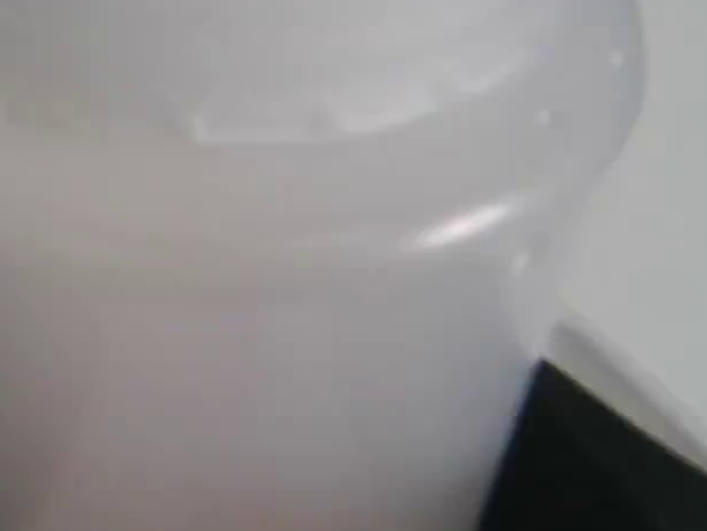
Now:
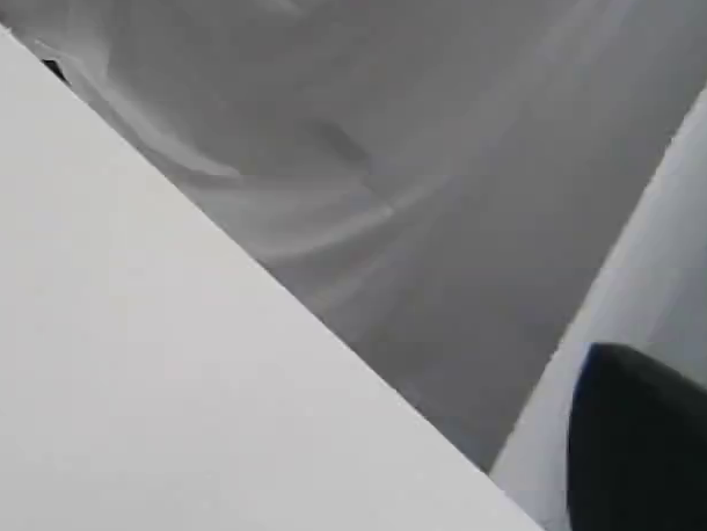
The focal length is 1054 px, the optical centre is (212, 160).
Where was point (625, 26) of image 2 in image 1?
out of view
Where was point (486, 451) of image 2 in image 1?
out of view
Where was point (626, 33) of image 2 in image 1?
out of view
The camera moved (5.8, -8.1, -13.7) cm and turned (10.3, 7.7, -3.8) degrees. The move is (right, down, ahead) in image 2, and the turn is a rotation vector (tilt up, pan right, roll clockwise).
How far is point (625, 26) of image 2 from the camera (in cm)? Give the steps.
Same point in image 1: out of view, so can't triangulate
Estimated depth ≈ 112.4 cm
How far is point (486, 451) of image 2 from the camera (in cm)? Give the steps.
Same point in image 1: out of view, so can't triangulate
Estimated depth ≈ 131.5 cm
